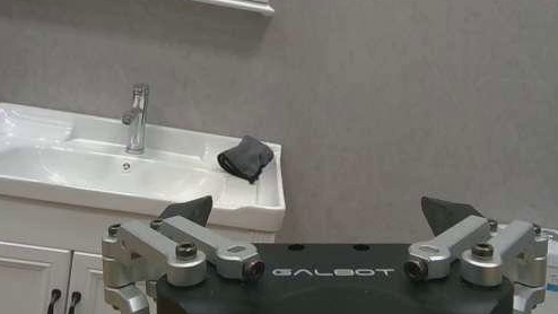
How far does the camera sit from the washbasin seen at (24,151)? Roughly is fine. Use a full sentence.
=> In camera coordinates, the washbasin seen at (24,151) has a depth of 107 cm.
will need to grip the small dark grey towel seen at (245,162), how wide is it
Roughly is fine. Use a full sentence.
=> For the small dark grey towel seen at (245,162), the width is 9 cm.
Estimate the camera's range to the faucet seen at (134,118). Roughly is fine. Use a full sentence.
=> Measured from the camera, the faucet seen at (134,118) is 107 cm away.
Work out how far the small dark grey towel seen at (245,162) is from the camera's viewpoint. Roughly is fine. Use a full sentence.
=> The small dark grey towel seen at (245,162) is at a depth of 108 cm.
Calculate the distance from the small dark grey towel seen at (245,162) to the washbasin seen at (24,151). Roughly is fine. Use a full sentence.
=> Going straight from the small dark grey towel seen at (245,162) to the washbasin seen at (24,151) covers 55 cm.
